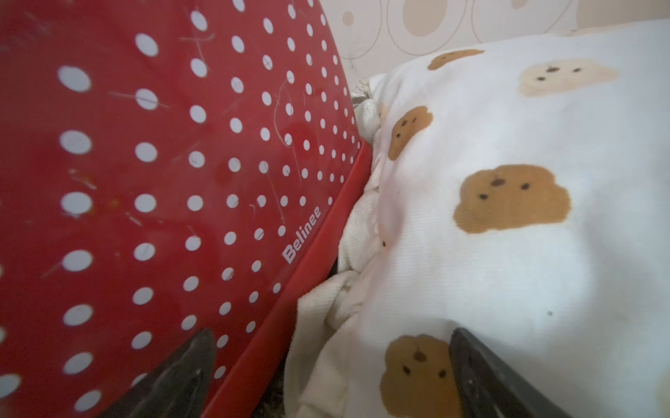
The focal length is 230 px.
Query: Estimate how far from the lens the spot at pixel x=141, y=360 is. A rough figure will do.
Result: 89 millimetres
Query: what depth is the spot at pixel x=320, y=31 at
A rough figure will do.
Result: 158 millimetres
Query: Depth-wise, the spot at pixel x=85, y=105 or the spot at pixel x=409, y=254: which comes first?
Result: the spot at pixel x=85, y=105
